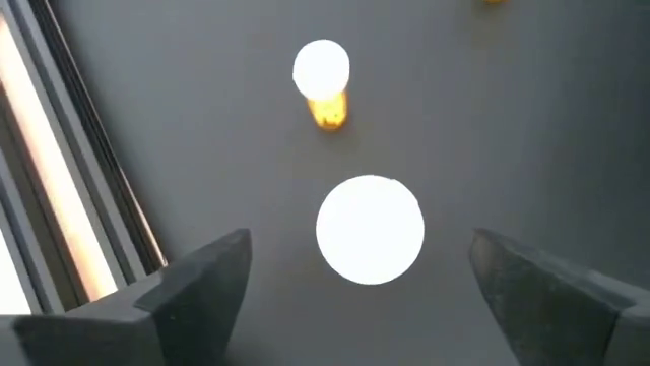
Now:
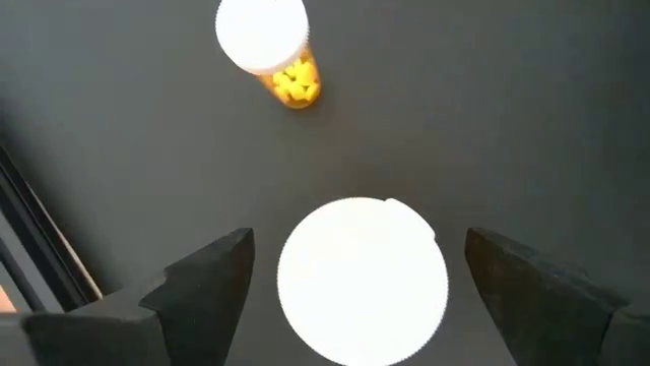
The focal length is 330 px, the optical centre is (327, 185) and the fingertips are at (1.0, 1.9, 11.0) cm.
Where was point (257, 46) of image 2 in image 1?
[316, 82]
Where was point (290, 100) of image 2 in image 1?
[325, 123]
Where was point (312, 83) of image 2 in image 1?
[341, 113]
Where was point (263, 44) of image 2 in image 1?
[320, 81]
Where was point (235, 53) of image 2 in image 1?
[302, 84]
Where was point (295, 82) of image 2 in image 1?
[330, 111]
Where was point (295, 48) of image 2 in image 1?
[340, 86]
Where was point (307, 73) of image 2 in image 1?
[339, 105]
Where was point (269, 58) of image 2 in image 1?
[322, 91]
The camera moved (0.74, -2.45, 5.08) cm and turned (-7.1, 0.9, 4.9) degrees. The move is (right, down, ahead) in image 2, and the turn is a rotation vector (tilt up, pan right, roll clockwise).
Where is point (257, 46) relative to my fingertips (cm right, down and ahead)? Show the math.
Match in image 1: (316, 82)
Lens distortion: small
Corrected for the turn = (316, 82) rotated by (7.1, -0.9, -4.9) degrees = (299, 37)
Shift in x = 299 - 257 = 42 px
Pixels from centre = 299 - 327 = -28 px
Depth = (focal length * move right - pixels from centre * move ahead) / shift = (330 * 0.74 - (-28) * 5.08) / 42 = (244.2 - (-142.24)) / 42 = 386.44 / 42 = 9.2 cm
Right of the camera = (x - centre x) * depth / focal length = (257 - 327) * 9.2 / 330 = -2.0 cm
Down from the camera = (y - centre y) * depth / focal length = (46 - 185) * 9.2 / 330 = -3.9 cm
Offset = (right, down, depth) - fingertips = (-2.0, -3.9, 9.2) - (1.0, 1.9, 11.0) = (-3.0, -5.8, -1.8) cm
Between the fingers? no
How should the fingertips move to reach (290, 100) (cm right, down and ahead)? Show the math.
Match in image 1: (325, 123)
Lens distortion: small
Corrected for the turn = (325, 123) rotated by (7.1, -0.9, -4.9) degrees = (312, 80)
Shift in x = 312 - 290 = 22 px
Pixels from centre = 312 - 327 = -15 px
Depth = (focal length * move right - pixels from centre * move ahead) / shift = (330 * 0.74 - (-15) * 5.08) / 22 = (244.2 - (-76.2)) / 22 = 320.4 / 22 = 14.6 cm
Right of the camera = (x - centre x) * depth / focal length = (290 - 327) * 14.6 / 330 = -1.6 cm
Down from the camera = (y - centre y) * depth / focal length = (100 - 185) * 14.6 / 330 = -3.8 cm
Offset = (right, down, depth) - fingertips = (-1.6, -3.8, 14.6) - (1.0, 1.9, 11.0) = (-2.6, -5.7, 3.6) cm
Between the fingers? no
